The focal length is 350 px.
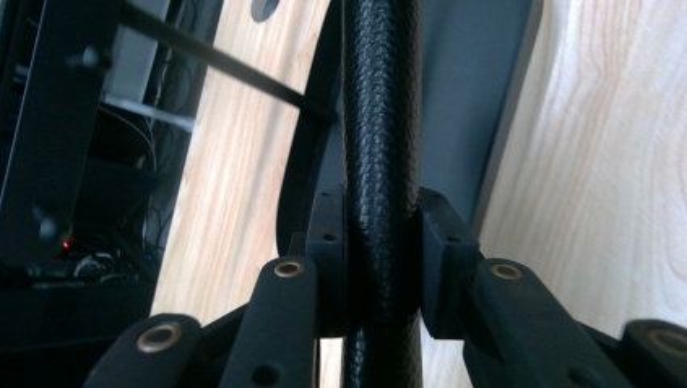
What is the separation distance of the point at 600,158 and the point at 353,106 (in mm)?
168

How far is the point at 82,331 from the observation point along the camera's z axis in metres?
1.228

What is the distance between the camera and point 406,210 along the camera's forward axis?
0.091 meters

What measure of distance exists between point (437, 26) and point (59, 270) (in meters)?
1.707

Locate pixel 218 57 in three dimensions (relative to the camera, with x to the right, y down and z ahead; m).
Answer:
(-0.075, -0.082, 0.212)

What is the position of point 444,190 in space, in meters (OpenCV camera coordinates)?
(0.068, -0.002, 0.239)

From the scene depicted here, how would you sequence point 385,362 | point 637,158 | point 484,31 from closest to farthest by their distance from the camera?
point 385,362 < point 637,158 < point 484,31

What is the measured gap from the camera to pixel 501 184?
21.8 centimetres

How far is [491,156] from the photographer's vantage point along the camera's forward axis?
22.0 cm

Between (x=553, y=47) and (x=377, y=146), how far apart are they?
7.22 inches

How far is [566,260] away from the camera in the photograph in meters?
0.194

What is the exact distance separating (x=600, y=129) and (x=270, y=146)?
26.4 cm

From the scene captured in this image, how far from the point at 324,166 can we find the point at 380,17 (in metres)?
0.213

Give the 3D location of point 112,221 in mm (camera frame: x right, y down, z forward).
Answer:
(-1039, 124, 1576)

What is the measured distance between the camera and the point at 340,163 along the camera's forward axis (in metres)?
0.291

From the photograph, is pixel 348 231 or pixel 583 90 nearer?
pixel 348 231

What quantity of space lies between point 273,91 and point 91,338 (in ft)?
4.627

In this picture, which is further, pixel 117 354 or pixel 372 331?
pixel 372 331

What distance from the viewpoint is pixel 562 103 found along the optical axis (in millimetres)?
204

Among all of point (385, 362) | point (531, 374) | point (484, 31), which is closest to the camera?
point (531, 374)

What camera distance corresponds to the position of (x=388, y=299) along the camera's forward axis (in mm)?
88

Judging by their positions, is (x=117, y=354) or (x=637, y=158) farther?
(x=637, y=158)

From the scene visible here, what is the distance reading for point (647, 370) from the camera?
55 millimetres
